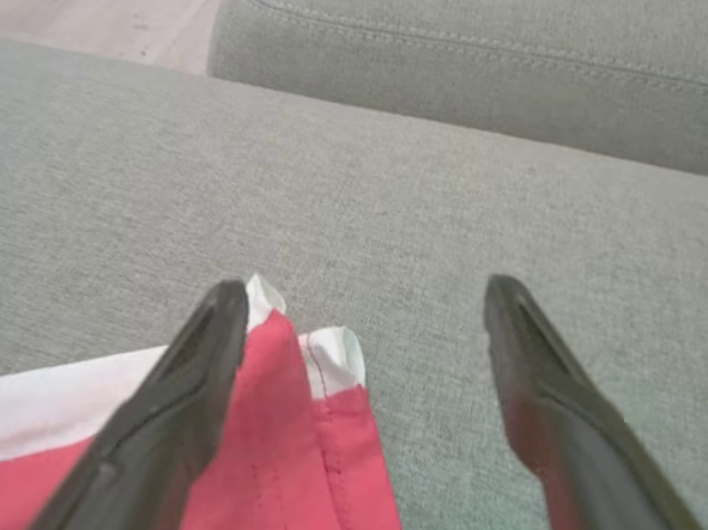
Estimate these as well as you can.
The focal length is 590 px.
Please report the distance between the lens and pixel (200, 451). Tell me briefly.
About 8.2 cm.
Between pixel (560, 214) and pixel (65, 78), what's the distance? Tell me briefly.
That's roughly 23.6 cm.
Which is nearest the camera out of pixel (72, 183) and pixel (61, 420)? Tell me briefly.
Pixel (61, 420), it seems.
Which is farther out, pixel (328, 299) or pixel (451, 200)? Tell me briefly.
pixel (451, 200)
